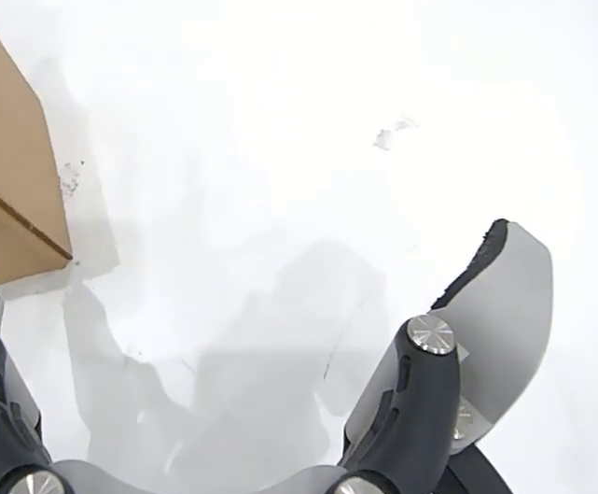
- Compute the depth of the spot at pixel 40,2 in camera coordinates. Measure in inches.
- 7.5 inches.
- Compute the depth of the spot at pixel 162,377 in camera coordinates. Measure in inches.
- 6.1 inches.
- Compute the depth of the spot at pixel 43,304 in camera coordinates. Measure in inches.
- 6.1 inches.
- Compute the depth of the spot at pixel 337,477 in camera coordinates. Measure in inches.
- 2.6 inches.
